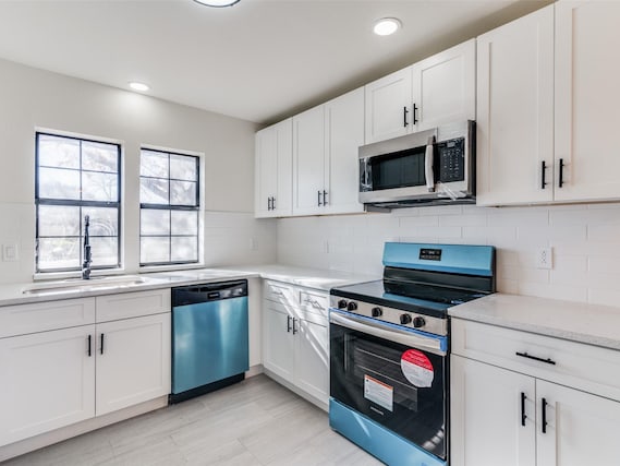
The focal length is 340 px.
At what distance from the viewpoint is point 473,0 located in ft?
5.71

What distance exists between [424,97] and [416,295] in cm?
121

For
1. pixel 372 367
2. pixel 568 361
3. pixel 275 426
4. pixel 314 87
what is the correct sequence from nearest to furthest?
pixel 568 361 < pixel 372 367 < pixel 275 426 < pixel 314 87

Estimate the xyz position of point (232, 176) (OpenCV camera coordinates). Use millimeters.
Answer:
(-817, -598, 3556)

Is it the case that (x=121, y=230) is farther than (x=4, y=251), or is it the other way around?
(x=121, y=230)

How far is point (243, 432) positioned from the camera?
227 cm

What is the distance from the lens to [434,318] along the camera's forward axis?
168 centimetres

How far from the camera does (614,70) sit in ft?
4.71

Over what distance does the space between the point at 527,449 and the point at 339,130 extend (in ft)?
7.29

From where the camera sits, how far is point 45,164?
8.53ft

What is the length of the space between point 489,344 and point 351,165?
1.53 meters

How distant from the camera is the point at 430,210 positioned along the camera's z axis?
2.42 metres

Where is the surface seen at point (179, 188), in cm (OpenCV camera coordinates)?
(-129, -44, 331)

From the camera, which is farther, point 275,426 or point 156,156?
point 156,156

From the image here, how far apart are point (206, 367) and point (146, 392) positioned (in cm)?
45

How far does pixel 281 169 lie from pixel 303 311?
1.42 metres

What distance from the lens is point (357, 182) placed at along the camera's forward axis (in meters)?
2.51

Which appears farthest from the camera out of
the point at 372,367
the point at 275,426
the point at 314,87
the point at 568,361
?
the point at 314,87

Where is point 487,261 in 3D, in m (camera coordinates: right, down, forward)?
(1.07, 0.17, 2.03)

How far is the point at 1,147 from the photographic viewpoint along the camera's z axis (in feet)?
7.76

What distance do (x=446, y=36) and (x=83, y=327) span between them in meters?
2.93

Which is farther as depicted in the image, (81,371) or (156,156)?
(156,156)

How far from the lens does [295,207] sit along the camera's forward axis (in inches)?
122
